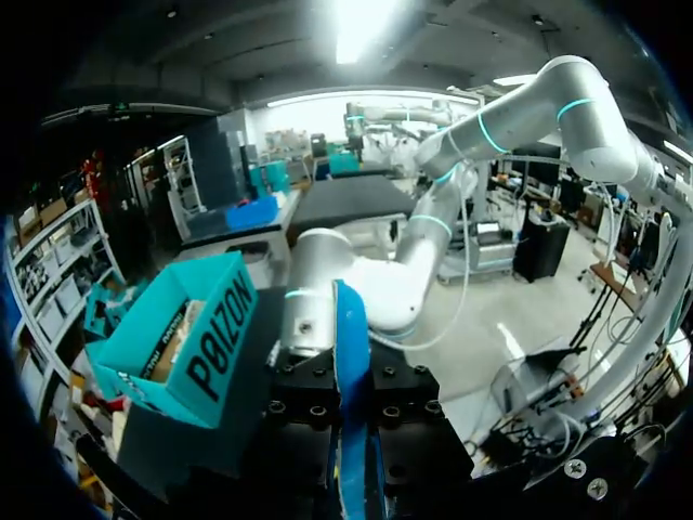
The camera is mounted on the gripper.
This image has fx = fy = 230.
Q: Estimate the distance between the camera and point (x=200, y=234). Give it in meters. Format: JSON
A: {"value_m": 1.34}
Q: How far back from the lens is point (x=409, y=352) (meters)? Format: JSON
A: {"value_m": 1.23}
Q: I need to know: is point (x=261, y=168) over 0.7 m from the camera? Format: JSON
A: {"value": true}
Q: Which is closest to the camera between point (x=518, y=271) and point (x=250, y=407)? Format: JSON
A: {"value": "point (x=250, y=407)"}
Q: Given point (x=319, y=147) and point (x=461, y=326), return the one closer to the camera. Format: JSON
A: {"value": "point (x=461, y=326)"}
Q: Taking depth into account, what's the distance between point (x=200, y=234) and point (x=319, y=147) (meters)? Format: JSON
A: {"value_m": 3.62}
Q: Using depth, how far is point (x=409, y=352) from point (x=518, y=271) (meters)? Format: JSON
A: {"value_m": 1.35}
